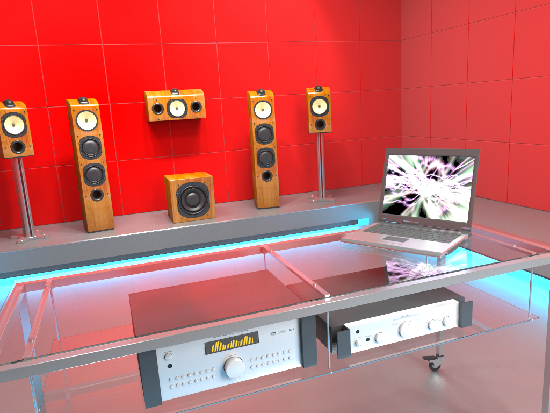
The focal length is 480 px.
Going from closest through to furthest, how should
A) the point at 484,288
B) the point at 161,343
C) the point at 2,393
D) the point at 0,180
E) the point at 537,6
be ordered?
1. the point at 161,343
2. the point at 2,393
3. the point at 484,288
4. the point at 537,6
5. the point at 0,180

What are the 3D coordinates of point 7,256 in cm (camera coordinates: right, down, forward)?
(-190, 36, 339)

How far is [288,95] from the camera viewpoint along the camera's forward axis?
4724mm

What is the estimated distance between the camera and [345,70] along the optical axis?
16.0 ft

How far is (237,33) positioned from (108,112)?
138cm

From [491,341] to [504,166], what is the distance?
2.14 meters

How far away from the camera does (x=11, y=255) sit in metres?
3.39

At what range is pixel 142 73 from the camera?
422cm

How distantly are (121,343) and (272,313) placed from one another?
1.12ft

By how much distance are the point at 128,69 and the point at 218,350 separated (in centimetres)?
360

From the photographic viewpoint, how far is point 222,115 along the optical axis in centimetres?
453

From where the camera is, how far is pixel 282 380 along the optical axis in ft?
3.92

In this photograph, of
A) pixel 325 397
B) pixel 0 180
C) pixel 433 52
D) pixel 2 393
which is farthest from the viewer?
pixel 433 52

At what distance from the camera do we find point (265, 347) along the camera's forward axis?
3.87ft

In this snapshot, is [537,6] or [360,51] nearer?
[537,6]

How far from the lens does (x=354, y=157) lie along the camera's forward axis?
5.10 metres

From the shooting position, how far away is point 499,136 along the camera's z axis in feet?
13.0

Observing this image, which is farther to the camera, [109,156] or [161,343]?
[109,156]

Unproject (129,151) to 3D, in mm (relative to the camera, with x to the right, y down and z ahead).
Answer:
(-1312, -492, 4301)

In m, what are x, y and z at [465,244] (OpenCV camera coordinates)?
(0.60, 0.12, 1.50)

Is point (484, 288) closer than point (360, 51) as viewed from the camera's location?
Yes

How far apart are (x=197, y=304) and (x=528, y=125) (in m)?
3.42

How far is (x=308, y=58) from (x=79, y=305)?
13.2ft
